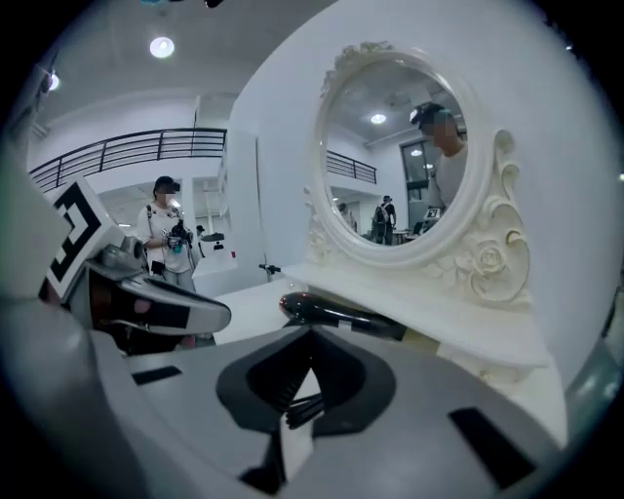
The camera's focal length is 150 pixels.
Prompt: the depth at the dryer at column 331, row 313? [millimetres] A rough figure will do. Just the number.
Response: 309

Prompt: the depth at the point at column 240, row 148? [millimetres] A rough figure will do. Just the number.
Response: 1010

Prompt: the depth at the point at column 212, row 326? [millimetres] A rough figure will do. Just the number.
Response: 104

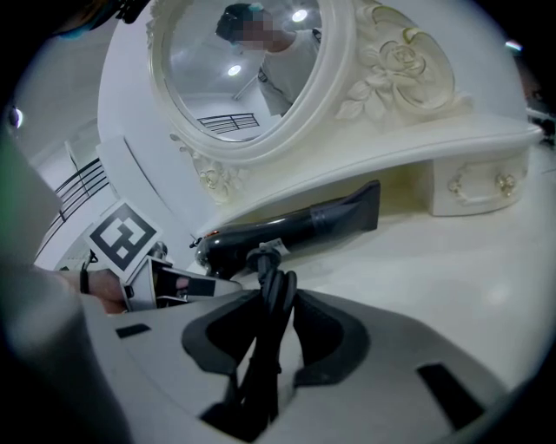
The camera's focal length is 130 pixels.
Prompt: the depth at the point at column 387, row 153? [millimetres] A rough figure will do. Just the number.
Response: 90

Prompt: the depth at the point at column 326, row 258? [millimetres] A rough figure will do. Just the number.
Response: 161

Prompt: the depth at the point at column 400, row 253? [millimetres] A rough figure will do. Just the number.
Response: 107

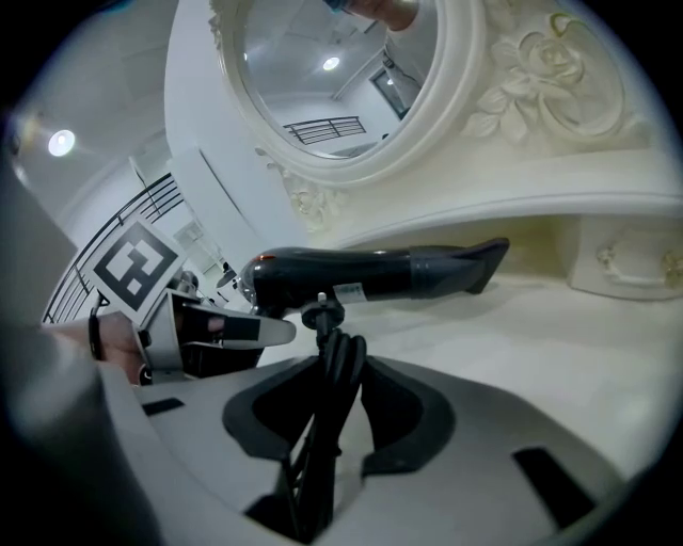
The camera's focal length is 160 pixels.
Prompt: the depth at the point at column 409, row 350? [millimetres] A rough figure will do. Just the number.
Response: 141

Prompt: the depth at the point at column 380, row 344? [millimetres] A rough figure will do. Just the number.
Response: 165

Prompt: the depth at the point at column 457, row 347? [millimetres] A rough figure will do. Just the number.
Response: 115

